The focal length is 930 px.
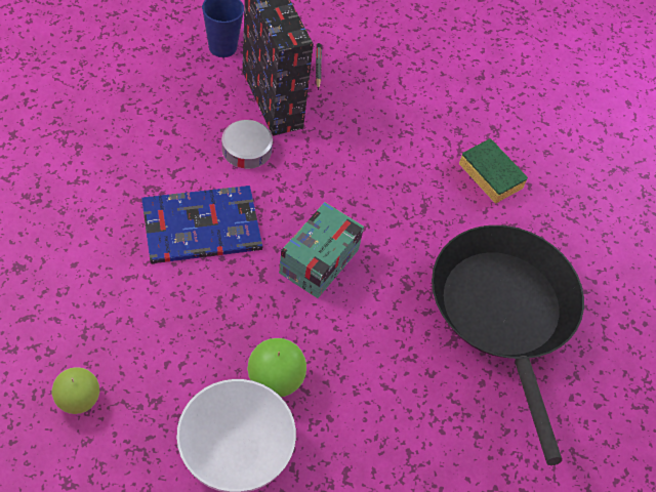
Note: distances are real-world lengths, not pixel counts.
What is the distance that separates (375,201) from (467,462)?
0.466 meters

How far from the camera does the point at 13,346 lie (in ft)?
4.446

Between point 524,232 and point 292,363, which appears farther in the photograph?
point 524,232

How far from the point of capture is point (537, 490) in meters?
1.315

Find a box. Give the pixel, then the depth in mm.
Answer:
(320, 249), 1418 mm

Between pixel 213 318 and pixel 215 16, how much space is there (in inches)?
23.46

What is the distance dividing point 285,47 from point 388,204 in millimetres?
313

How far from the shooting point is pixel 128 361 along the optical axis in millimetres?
1361

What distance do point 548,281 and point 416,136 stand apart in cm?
35.2

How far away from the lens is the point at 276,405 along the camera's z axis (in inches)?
51.00

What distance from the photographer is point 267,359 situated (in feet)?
4.269

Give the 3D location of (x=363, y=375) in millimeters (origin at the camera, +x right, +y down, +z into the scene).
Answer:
(53, 193, 1386)

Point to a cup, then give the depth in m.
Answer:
(222,32), 1.645 m

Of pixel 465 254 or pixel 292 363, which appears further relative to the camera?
pixel 465 254

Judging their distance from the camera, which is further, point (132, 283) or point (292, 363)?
point (132, 283)

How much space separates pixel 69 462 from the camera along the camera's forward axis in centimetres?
127.0

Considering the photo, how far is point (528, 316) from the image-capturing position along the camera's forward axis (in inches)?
57.71

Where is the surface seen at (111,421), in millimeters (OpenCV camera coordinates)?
(-304, 247, 1308)

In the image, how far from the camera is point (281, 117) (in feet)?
5.199

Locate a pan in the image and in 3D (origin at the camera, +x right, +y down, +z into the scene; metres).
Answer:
(510, 303), at (0.290, 0.092, 1.475)

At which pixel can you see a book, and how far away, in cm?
[201,223], 149.1 cm
